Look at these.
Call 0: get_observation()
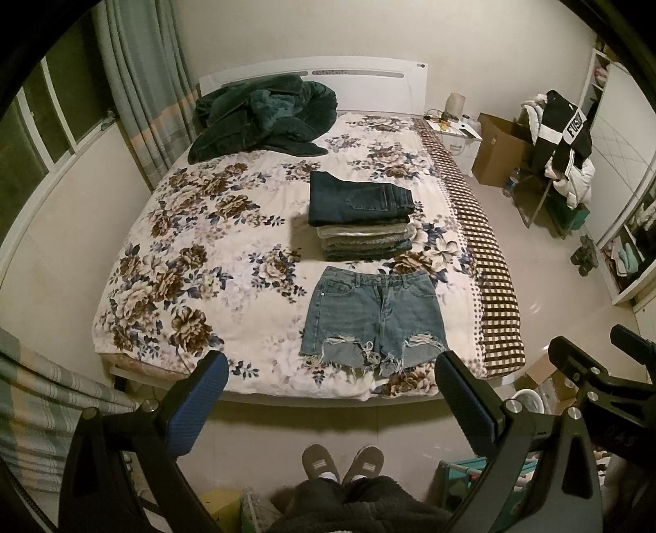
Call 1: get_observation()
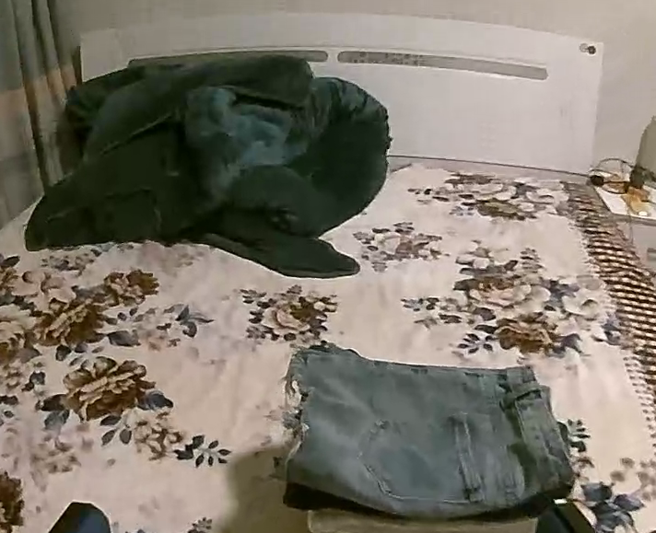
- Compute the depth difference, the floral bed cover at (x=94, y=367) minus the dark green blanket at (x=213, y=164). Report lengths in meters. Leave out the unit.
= -0.293
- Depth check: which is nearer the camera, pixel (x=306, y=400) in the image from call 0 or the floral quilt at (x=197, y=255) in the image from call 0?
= pixel (x=306, y=400) in the image from call 0
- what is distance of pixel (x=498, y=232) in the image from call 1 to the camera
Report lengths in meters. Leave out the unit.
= 1.444
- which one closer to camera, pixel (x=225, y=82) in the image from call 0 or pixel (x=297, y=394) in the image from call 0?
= pixel (x=297, y=394) in the image from call 0
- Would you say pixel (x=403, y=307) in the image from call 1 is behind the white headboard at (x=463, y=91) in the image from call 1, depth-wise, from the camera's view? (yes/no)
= No.
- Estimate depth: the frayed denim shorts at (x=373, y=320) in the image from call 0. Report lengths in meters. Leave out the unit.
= 0.750
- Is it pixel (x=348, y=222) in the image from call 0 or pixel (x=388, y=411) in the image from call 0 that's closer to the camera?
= pixel (x=348, y=222) in the image from call 0
